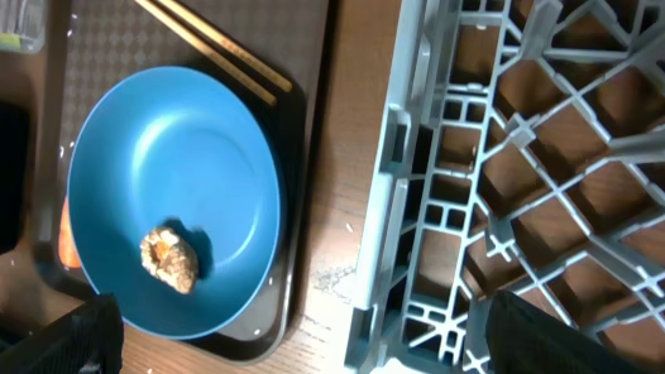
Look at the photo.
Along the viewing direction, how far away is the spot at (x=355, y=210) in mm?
Approximately 300 millimetres.
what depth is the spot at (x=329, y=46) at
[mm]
Approximately 301 millimetres.
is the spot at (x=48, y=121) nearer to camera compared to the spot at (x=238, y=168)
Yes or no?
No.
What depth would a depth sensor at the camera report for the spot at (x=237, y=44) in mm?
Approximately 324 millimetres.
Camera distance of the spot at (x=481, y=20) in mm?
Approximately 256 millimetres.
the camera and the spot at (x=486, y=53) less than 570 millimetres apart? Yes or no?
Yes.
